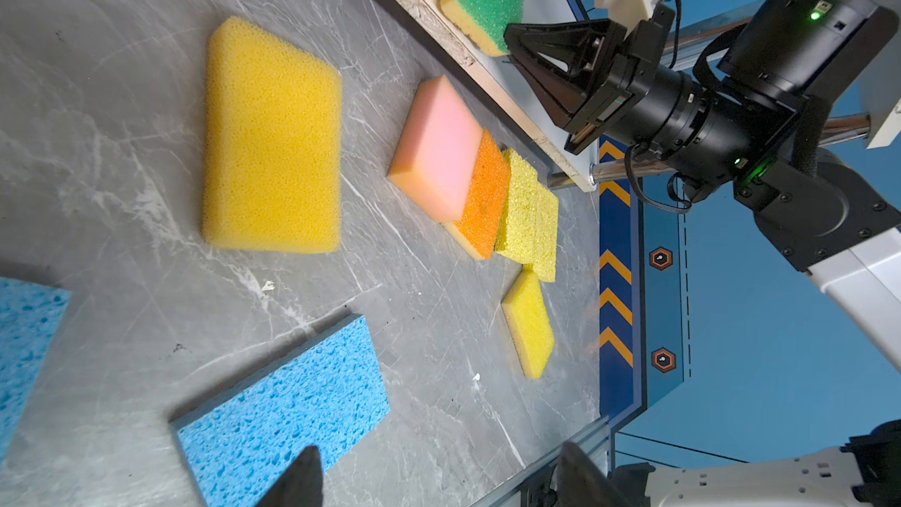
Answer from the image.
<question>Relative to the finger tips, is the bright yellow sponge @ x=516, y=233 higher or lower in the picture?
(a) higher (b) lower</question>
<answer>a</answer>
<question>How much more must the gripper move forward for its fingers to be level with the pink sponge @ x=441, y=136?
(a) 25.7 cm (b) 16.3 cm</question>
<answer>a</answer>
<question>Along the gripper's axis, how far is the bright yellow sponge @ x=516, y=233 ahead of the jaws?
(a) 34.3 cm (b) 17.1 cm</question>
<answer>a</answer>
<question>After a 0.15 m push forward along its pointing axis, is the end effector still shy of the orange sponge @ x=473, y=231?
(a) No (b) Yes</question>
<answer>b</answer>
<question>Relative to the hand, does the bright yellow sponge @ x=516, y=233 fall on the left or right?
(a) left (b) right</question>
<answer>b</answer>
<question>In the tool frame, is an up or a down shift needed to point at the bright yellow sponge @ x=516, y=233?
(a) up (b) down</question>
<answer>b</answer>
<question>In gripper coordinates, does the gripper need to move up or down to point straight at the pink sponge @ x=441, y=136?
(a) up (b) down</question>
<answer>a</answer>
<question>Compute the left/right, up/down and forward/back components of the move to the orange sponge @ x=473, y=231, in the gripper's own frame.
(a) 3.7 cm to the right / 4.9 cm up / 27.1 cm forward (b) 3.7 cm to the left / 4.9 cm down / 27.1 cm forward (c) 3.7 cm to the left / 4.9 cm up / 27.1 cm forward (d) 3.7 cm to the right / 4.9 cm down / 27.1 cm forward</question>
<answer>d</answer>
